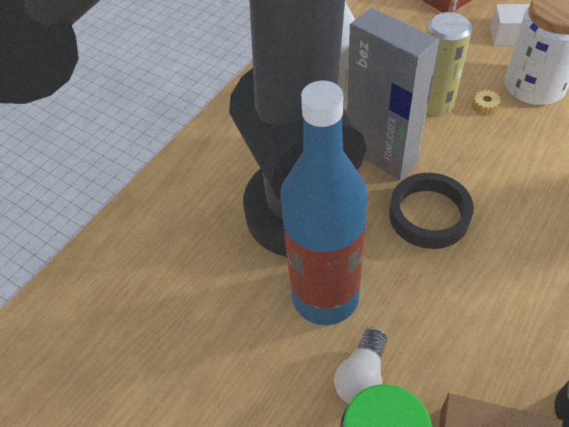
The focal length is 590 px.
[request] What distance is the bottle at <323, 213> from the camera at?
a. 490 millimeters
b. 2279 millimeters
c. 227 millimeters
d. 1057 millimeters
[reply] a. 490 millimeters
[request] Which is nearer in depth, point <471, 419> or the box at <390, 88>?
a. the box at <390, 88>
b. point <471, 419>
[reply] b. point <471, 419>
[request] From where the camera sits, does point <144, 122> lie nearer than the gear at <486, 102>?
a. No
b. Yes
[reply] a. No
